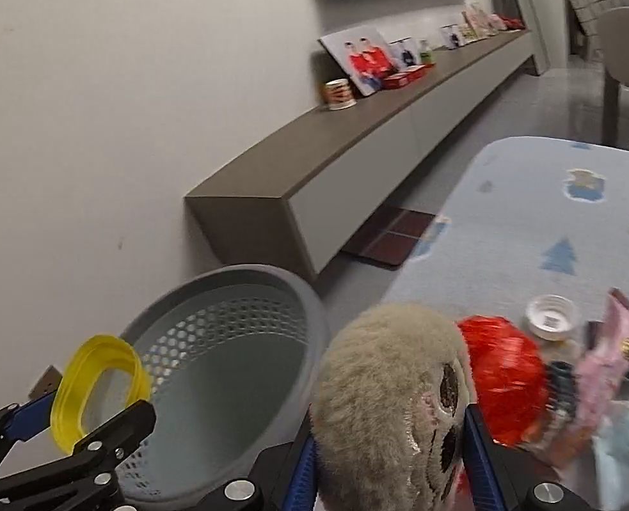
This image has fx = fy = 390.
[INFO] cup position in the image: (96, 348)
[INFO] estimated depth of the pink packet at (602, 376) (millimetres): 174
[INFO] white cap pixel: (551, 315)
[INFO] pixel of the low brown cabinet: (326, 146)
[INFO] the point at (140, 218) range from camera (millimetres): 815
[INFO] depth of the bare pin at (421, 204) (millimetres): not in the image
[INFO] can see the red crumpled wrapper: yes
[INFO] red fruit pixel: no red fruit visible
